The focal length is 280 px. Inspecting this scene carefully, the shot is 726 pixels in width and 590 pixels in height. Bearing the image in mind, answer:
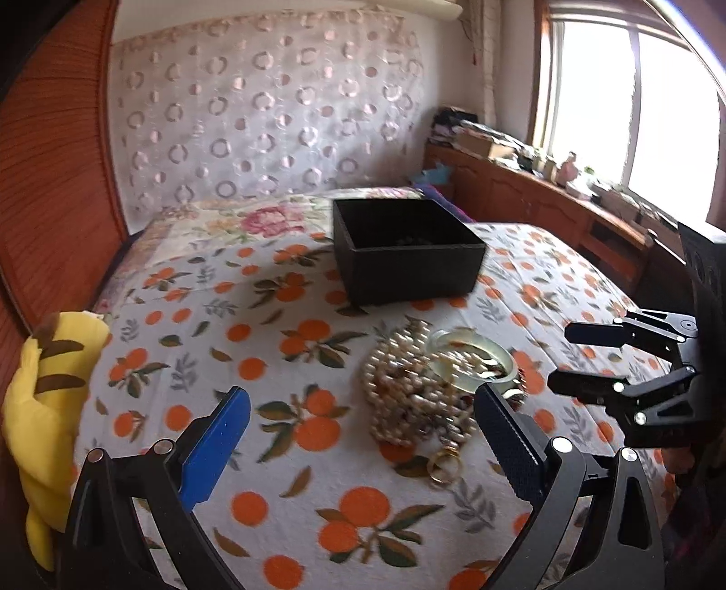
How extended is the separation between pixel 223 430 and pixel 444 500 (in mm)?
121

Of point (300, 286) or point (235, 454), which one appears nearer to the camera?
point (235, 454)

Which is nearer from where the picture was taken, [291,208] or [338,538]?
[338,538]

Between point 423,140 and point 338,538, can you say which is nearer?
point 338,538

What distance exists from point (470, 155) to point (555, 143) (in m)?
0.707

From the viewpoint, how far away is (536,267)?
330 millimetres

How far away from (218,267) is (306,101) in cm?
189.4

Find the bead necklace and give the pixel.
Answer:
(399, 386)

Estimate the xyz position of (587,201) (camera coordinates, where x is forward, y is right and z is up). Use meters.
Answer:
(1.034, 1.190, 0.567)

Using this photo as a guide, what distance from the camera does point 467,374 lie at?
0.535ft

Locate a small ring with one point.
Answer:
(443, 468)

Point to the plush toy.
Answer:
(41, 400)

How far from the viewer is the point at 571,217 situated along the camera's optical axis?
1.036m

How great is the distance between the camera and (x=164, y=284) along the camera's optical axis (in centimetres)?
26.0

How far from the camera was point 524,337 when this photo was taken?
8.84 inches

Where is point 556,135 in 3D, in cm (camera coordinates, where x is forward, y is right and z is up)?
(135.6, 140.1, 125.0)

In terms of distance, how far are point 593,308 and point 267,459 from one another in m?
0.383

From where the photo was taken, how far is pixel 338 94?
5.107 feet

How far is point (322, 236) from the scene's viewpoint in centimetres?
34.7

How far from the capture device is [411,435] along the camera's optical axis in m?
0.150
